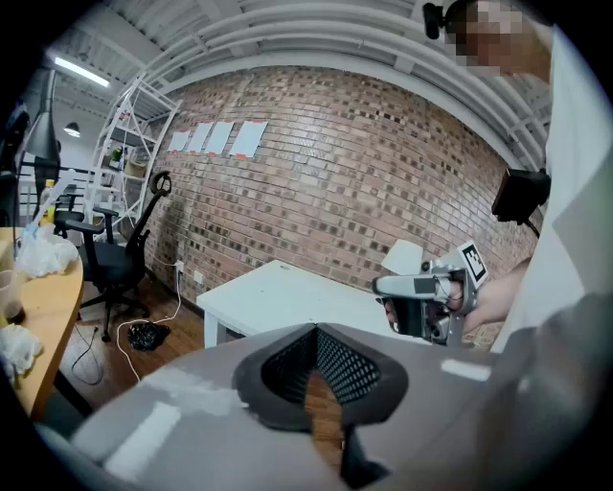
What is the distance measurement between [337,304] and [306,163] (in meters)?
0.817

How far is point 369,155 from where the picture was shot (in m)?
0.753

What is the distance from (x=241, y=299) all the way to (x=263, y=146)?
3.234ft

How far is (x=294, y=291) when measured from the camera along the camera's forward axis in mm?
590

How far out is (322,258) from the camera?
84.4 centimetres

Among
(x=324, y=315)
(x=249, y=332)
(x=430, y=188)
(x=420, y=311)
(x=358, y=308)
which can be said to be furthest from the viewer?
(x=430, y=188)

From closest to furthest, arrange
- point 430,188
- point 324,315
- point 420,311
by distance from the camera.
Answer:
point 420,311 < point 324,315 < point 430,188

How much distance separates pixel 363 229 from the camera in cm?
78.3

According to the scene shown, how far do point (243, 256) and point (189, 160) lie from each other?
1061 mm

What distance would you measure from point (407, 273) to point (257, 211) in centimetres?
89.4

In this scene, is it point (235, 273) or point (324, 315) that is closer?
point (324, 315)

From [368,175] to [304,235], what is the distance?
525 mm

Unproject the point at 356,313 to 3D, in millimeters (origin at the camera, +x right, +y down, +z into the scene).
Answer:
(191, 259, 550)

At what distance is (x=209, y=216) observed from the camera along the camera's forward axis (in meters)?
0.959

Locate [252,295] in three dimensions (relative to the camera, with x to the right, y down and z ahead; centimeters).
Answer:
(-19.8, 15.8, 46.5)

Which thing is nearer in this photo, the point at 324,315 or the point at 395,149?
the point at 324,315

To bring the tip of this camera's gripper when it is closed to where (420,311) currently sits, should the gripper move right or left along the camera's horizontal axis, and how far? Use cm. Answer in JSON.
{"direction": "right", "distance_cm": 12.8}

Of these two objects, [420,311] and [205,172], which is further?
[205,172]

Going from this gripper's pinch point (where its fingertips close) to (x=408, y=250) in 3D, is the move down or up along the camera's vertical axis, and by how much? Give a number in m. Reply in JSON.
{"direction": "up", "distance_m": 0.050}

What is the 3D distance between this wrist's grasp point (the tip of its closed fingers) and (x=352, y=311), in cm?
51.8

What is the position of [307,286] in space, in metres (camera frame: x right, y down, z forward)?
(-0.010, 0.172, 0.669)

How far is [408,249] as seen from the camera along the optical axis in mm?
498

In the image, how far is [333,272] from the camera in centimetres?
83.3

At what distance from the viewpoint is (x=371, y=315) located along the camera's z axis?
0.560m

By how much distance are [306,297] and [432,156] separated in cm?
113.5

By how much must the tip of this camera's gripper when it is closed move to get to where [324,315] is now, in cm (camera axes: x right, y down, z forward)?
(4.2, 17.6, 37.3)

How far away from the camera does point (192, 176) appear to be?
3.148ft
